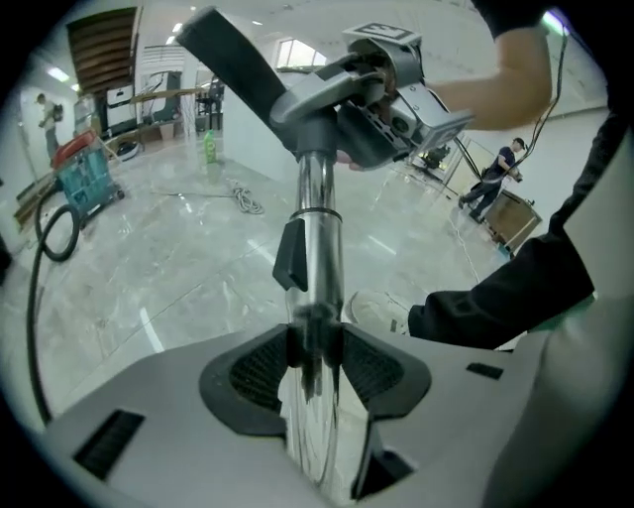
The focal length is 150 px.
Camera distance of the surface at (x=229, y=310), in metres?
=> It's 0.31 metres away.
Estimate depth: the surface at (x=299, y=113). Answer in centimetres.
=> It's roughly 10 centimetres from the lens.
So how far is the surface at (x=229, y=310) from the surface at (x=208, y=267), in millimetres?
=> My estimate is 145 millimetres.
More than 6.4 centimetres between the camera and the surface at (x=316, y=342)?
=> yep
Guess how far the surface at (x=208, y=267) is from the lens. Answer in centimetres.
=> Looks like 37 centimetres.
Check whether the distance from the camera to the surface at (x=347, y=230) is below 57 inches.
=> yep
